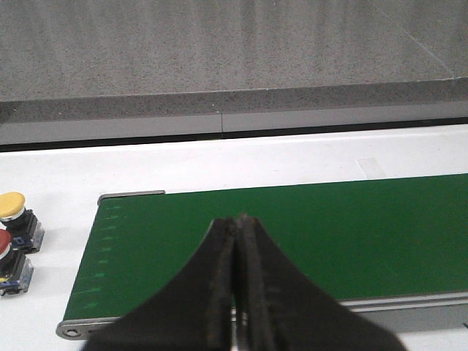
[request] Tell me: right or left, which way does the yellow button @ (x=12, y=201) have to move to be centred across the width of the photo?
[reply] right
[request] In this frame, does nudging the red button @ (x=5, y=237) right put more distance between it and the gripper? Return a boolean.
[reply] false
[request] Will moving the gripper forward by 0.6 m undershoot the yellow button @ (x=12, y=201) at the fingertips? Return a boolean.
[reply] false
